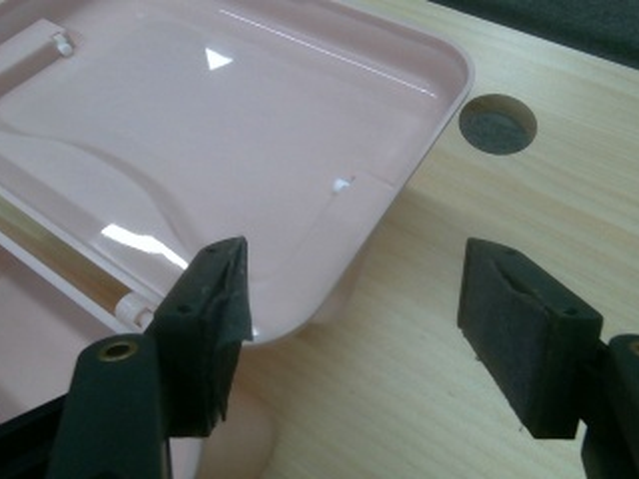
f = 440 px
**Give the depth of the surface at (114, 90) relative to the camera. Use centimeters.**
21.5 cm

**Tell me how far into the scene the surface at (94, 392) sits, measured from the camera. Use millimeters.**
57 mm

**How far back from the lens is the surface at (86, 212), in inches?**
6.8 in

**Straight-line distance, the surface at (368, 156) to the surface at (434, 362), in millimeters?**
116 mm

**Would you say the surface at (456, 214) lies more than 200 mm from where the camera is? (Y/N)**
Y

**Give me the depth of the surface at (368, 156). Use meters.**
0.195 m

